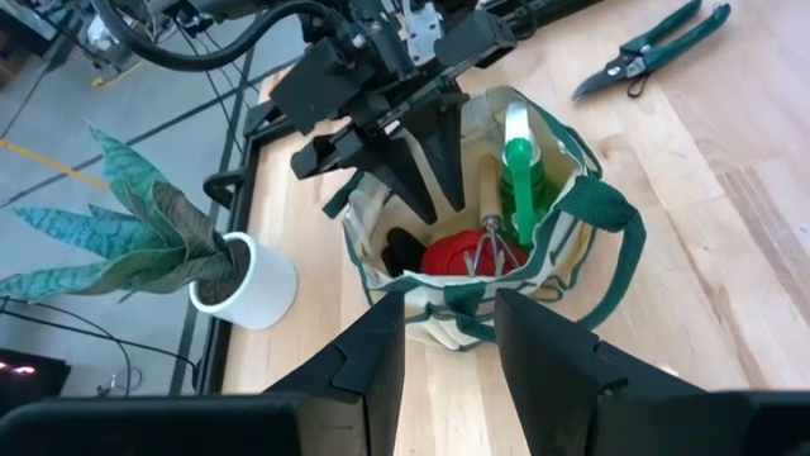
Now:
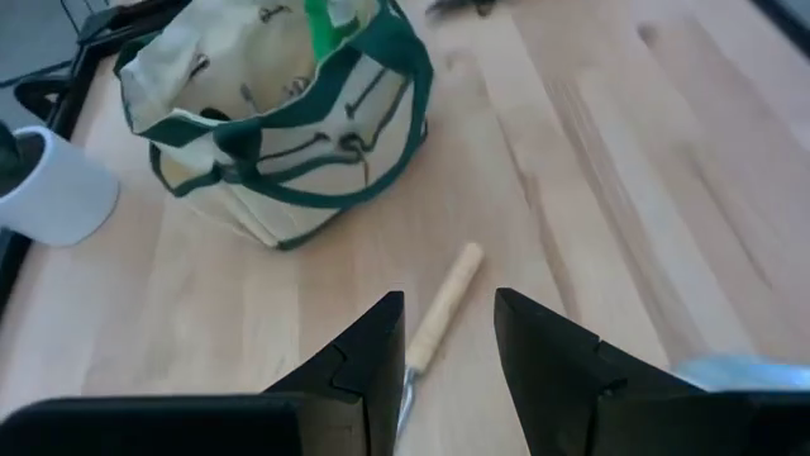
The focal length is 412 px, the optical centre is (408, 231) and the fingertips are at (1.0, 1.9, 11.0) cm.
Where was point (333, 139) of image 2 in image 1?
[538, 284]
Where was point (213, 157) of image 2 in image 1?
[427, 300]
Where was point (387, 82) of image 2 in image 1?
[580, 227]
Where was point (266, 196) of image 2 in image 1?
[472, 336]
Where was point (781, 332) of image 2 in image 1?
out of view
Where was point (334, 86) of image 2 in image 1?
[544, 245]
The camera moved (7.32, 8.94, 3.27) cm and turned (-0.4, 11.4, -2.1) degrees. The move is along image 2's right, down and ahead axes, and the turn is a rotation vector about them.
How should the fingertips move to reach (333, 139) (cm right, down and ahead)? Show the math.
Same point in image 1: (538, 284)
Lens distortion: small
With the camera's turn undone = (538, 284) rotated by (0.4, -11.4, 2.1) degrees = (450, 282)
Disparity in y = 282 - 139 = 143 px
Pixels from centre = 282 - 231 = 51 px
Depth = (focal length · move down - pixels from centre · move ahead) / disparity = (412 · 8.94 - 51 · 3.27) / 143 = (3683.28 - 166.77) / 143 = 3516.51 / 143 = 24.6 cm
Right of the camera = (x - centre x) · depth / focal length = (333 - 408) · 24.6 / 412 = -4.5 cm
Down from the camera = (y - centre y) · depth / focal length = (139 - 231) · 24.6 / 412 = -5.5 cm
Offset = (right, down, depth) - fingertips = (-4.5, -5.5, 24.6) - (1.0, 1.9, 11.0) = (-5.5, -7.4, 13.6) cm
Is that point where the fingertips would close? no
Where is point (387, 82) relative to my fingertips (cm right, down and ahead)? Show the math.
Same point in image 1: (580, 227)
Lens distortion: small
With the camera's turn undone = (580, 227) rotated by (0.4, -11.4, 2.1) degrees = (490, 229)
Disparity in y = 229 - 82 = 147 px
Pixels from centre = 229 - 231 = -2 px
Depth = (focal length · move down - pixels from centre · move ahead) / disparity = (412 · 8.94 - (-2) · 3.27) / 147 = (3683.28 - (-6.54)) / 147 = 3689.82 / 147 = 25.1 cm
Right of the camera = (x - centre x) · depth / focal length = (387 - 408) · 25.1 / 412 = -1.3 cm
Down from the camera = (y - centre y) · depth / focal length = (82 - 231) · 25.1 / 412 = -9.1 cm
Offset = (right, down, depth) - fingertips = (-1.3, -9.1, 25.1) - (1.0, 1.9, 11.0) = (-2.3, -11.0, 14.1) cm
Is that point where the fingertips would close? no
